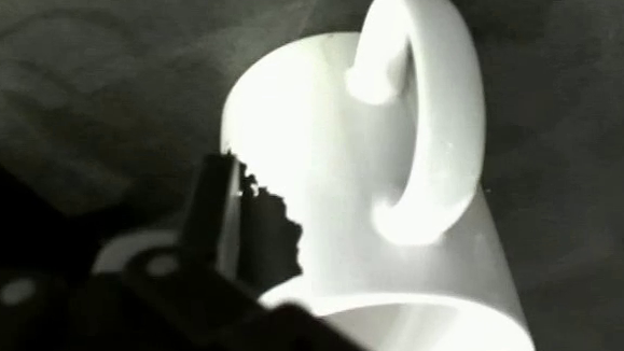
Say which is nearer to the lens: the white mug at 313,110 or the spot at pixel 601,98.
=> the white mug at 313,110
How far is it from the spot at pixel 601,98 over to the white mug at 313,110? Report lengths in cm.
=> 13 centimeters
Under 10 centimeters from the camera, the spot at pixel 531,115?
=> no
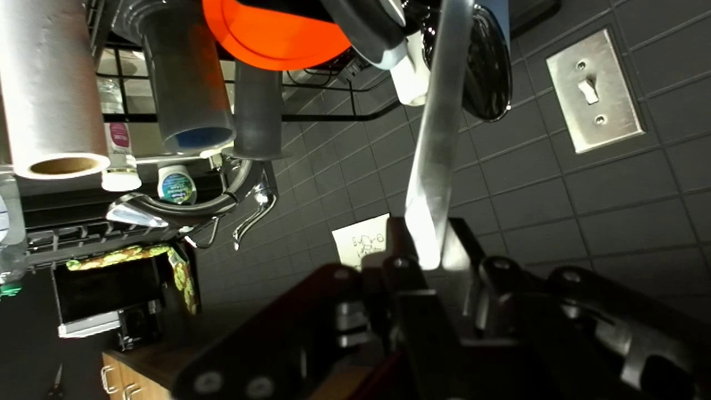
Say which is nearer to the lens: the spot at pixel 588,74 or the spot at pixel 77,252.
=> the spot at pixel 588,74
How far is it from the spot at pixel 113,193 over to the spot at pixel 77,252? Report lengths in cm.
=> 44 centimeters
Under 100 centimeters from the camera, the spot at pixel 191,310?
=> no
